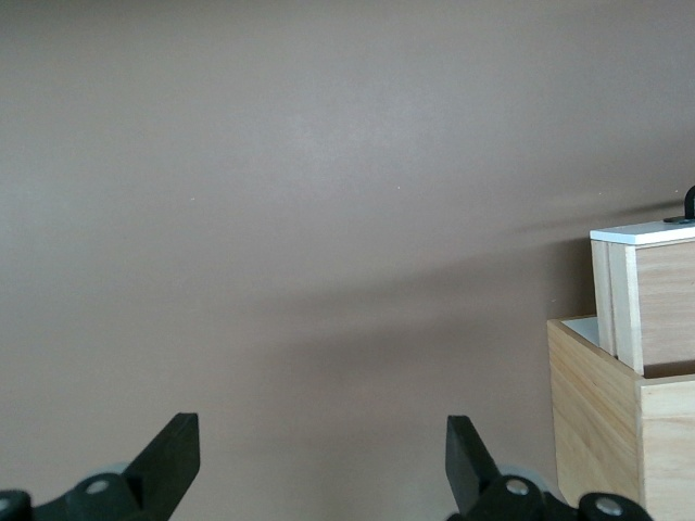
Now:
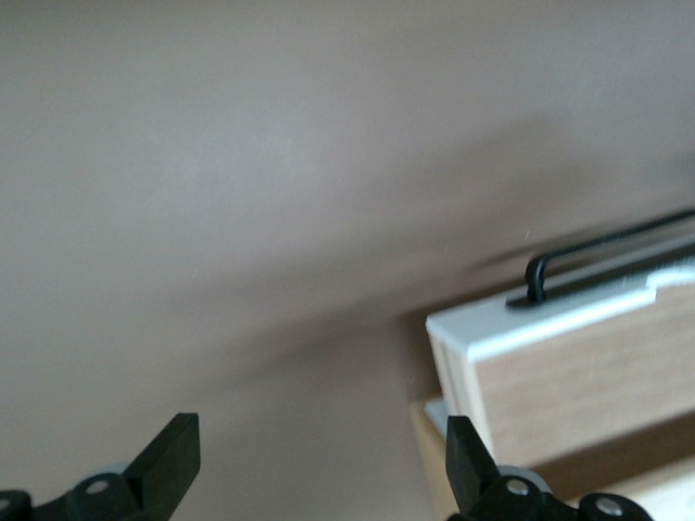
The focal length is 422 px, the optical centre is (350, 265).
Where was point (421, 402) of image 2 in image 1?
[559, 319]
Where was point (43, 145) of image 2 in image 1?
[311, 77]
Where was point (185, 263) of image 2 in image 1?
[392, 175]
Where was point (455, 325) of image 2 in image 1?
[619, 230]
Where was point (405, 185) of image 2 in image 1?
[576, 133]
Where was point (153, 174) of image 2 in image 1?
[382, 104]
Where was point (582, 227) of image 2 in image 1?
out of view
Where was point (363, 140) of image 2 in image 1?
[546, 92]
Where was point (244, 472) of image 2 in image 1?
[406, 348]
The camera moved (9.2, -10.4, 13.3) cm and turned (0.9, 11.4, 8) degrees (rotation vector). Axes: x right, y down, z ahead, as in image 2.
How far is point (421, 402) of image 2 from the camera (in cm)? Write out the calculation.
In image 1: (559, 319)
Lens distortion: small
With the camera's turn undone = (559, 319) rotated by (-0.9, -11.4, -8) degrees = (468, 300)
Shift in y = 300 - 402 = -102 px
Pixels from centre = 300 - 265 = 35 px
Depth = (focal length * move down - pixels from centre * move ahead) / shift = (422 * (-10.4) - 35 * 13.3) / (-102) = (-4388.8 - 465.5) / (-102) = -4854.3 / (-102) = 47.6 cm
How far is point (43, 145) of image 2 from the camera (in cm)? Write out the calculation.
In image 1: (311, 77)
Lens distortion: small
With the camera's turn undone = (311, 77) rotated by (-0.9, -11.4, -8) degrees = (197, 90)
Shift in x = 197 - 43 = 154 px
Pixels from centre = 197 - 350 = -153 px
Depth = (focal length * move right - pixels from centre * move ahead) / shift = (422 * 9.2 - (-153) * 13.3) / 154 = (3882.4 - (-2034.9)) / 154 = 5917.3 / 154 = 38.4 cm
